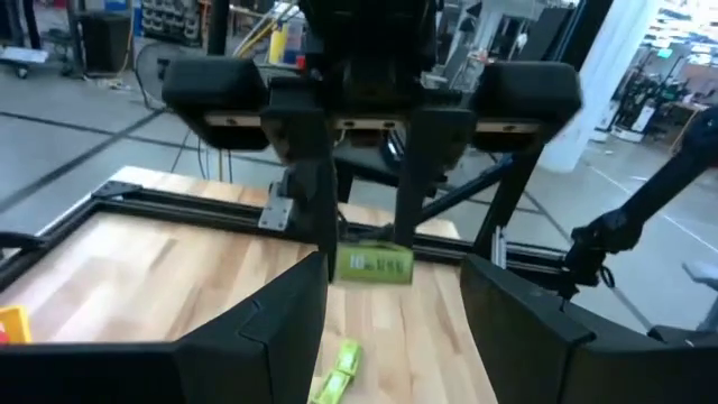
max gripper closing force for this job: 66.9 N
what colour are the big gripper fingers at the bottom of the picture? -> black
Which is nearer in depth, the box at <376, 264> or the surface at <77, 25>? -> box at <376, 264>
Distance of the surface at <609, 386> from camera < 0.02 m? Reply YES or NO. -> NO
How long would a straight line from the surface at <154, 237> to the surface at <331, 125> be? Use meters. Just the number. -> 0.57
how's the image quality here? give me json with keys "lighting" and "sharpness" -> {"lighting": "bright", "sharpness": "a bit blurry"}
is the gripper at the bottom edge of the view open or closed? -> open
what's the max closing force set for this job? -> 66.9 N
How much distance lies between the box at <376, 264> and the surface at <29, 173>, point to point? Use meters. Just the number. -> 2.86
